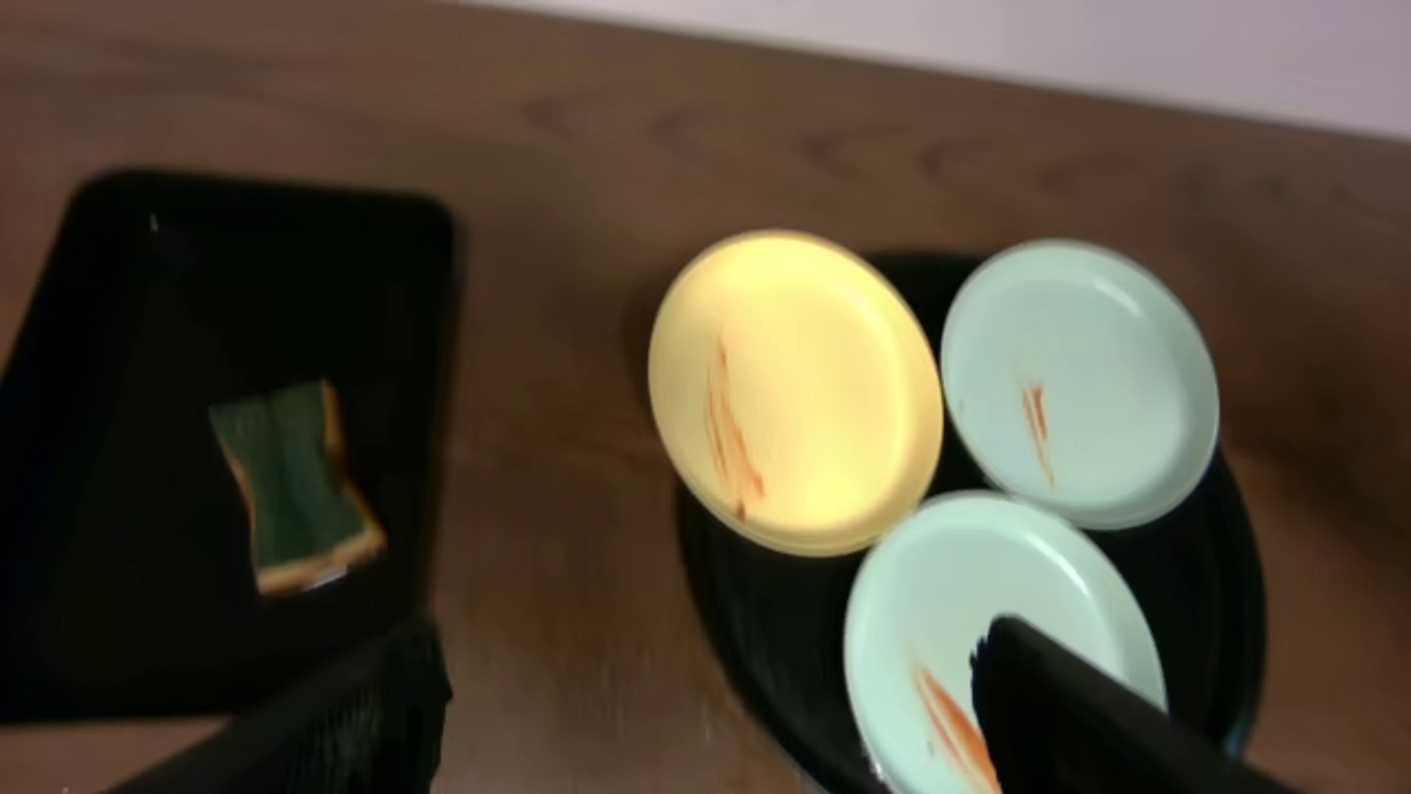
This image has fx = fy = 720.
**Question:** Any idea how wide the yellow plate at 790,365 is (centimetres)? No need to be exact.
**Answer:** I'd say 19 centimetres.

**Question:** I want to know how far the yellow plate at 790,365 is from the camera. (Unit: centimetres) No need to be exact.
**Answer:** The yellow plate at 790,365 sits about 43 centimetres away.

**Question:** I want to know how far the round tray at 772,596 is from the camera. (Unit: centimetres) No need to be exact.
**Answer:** It's 39 centimetres away.

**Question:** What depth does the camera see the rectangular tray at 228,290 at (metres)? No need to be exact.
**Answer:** I'd estimate 0.39 metres.

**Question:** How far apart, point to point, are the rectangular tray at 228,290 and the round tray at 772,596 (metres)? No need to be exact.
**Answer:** I'd say 0.34 metres.

